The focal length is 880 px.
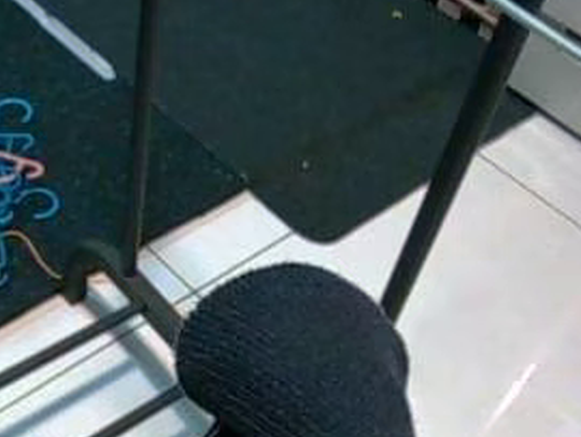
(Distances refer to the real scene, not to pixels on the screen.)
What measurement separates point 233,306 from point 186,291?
1041 millimetres

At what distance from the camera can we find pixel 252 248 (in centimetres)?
121.6

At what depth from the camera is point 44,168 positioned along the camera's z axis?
1.193 meters

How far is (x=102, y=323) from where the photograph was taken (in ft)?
3.137

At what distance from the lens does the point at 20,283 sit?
3.477ft

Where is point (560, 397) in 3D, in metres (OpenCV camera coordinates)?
(0.358, 0.239, 1.180)

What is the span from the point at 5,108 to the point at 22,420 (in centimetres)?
50.1

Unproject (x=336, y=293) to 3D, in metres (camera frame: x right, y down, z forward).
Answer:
(0.006, 0.009, 0.109)

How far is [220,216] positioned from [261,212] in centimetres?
6.3

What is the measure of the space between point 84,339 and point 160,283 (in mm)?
207

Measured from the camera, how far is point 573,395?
1.188 m

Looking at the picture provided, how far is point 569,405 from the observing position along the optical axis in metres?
1.171

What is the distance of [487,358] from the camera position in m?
1.195

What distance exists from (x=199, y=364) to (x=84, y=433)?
0.915 m

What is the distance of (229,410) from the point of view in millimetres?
96

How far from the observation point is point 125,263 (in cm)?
95.1

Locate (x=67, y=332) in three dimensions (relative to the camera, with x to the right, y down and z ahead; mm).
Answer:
(-270, 139, 1048)
